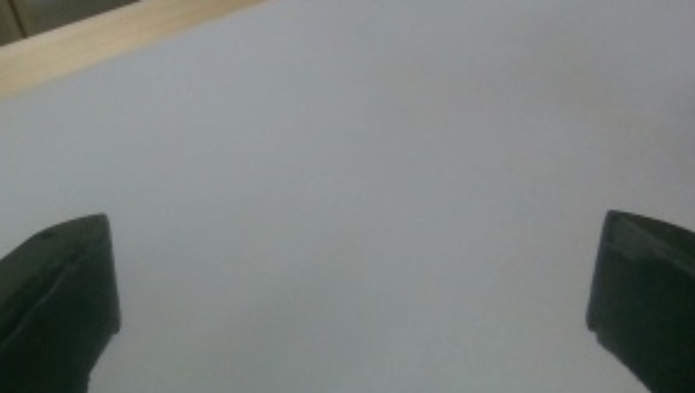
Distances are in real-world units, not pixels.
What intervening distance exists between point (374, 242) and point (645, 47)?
307mm

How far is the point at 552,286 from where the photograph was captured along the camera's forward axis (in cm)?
27.6

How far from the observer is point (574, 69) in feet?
1.350

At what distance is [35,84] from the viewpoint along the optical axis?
37.5cm

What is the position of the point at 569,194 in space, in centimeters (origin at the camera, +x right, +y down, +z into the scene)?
(12.9, -0.1, 32.2)

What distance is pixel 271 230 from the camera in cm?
28.1

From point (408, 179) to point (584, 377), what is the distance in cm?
13.5

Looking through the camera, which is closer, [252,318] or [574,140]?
[252,318]

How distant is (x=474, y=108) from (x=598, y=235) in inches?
4.58

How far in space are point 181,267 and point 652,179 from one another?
11.11 inches

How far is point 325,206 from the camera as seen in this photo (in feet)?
0.973

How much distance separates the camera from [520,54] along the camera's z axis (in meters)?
0.417

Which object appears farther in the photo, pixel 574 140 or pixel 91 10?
pixel 91 10

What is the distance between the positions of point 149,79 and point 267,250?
0.169 metres

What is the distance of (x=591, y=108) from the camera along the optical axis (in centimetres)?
38.1

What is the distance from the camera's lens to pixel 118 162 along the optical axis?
30.3cm

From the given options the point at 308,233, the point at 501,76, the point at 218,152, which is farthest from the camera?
the point at 501,76

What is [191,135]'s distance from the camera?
0.325 meters

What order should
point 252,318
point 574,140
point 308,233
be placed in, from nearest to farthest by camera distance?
1. point 252,318
2. point 308,233
3. point 574,140

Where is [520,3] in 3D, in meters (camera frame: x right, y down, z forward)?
(0.148, -0.166, 0.472)

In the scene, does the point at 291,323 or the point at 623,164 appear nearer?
the point at 291,323

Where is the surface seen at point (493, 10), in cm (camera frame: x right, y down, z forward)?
(12.2, -15.6, 46.0)

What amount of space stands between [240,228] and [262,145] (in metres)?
0.066
